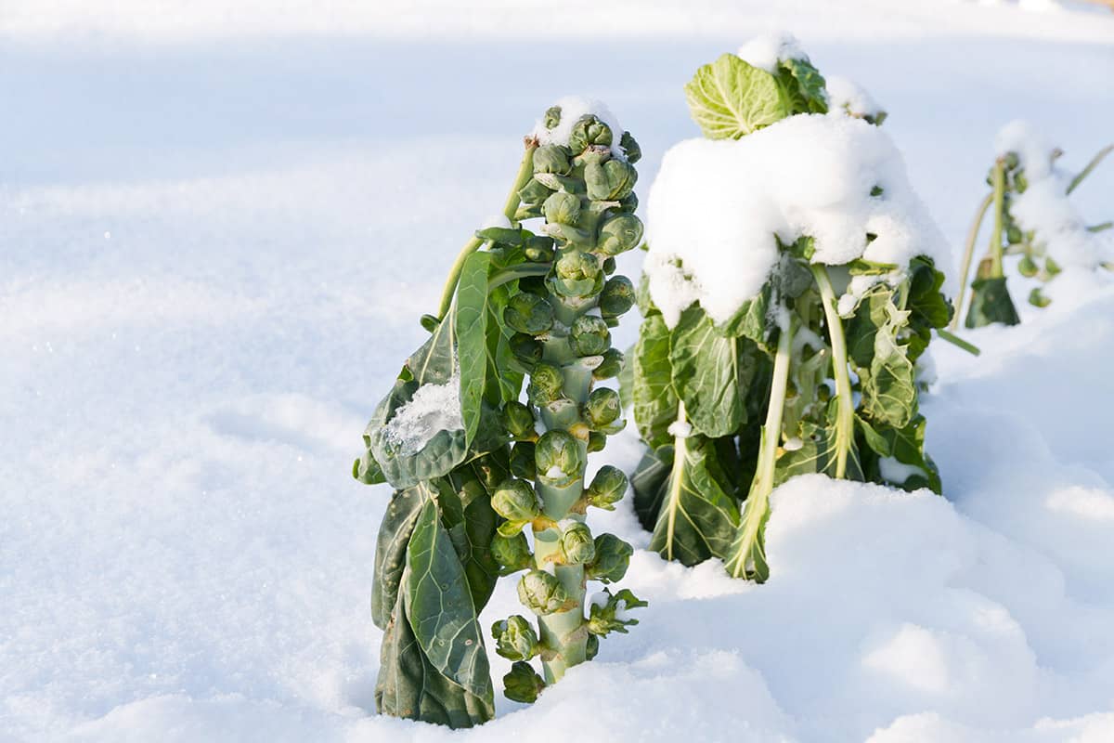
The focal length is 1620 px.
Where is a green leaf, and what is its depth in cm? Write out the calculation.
Position in the image: (444, 605)
Edge pixels: (425, 501), (468, 692)
Size in the image = √((468 − 425)² + (692 − 501)²) = 196 px
Real size ≈ 14.0 cm
Distance = focal length × real size ÷ size in the image = 1620 × 14.0 ÷ 196 = 115.7 cm
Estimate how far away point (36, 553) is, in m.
1.341
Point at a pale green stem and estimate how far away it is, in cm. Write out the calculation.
Position in the image: (837, 371)
Edge pixels: (824, 267), (845, 475)
Size in the image = √((845 − 824)² + (475 − 267)²) = 209 px
Real size ≈ 18.0 cm
Distance = focal length × real size ÷ size in the image = 1620 × 18.0 ÷ 209 = 139.5 cm
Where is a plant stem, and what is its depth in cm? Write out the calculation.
Position in the image: (765, 454)
Edge pixels: (739, 577), (792, 319)
Size in the image = √((792 − 739)² + (577 − 319)²) = 263 px
Real size ≈ 22.1 cm
Distance = focal length × real size ÷ size in the image = 1620 × 22.1 ÷ 263 = 136.1 cm
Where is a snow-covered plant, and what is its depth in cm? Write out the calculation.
Position in the image: (509, 437)
Edge pixels: (446, 723), (580, 104)
Size in the image = √((580 − 446)² + (723 − 104)²) = 633 px
Real size ≈ 45.1 cm
Distance = focal length × real size ÷ size in the image = 1620 × 45.1 ÷ 633 = 115.4 cm
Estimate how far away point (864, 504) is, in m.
1.380
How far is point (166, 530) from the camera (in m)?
1.394
